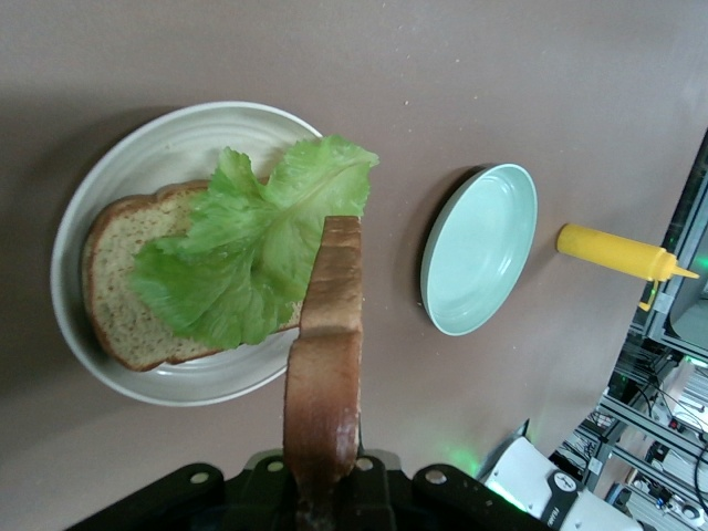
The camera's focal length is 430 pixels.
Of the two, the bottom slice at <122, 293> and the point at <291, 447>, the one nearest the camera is the point at <291, 447>.
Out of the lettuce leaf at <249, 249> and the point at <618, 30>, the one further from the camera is the point at <618, 30>.
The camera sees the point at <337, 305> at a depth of 137 mm.
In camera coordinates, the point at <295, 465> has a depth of 110 mm.
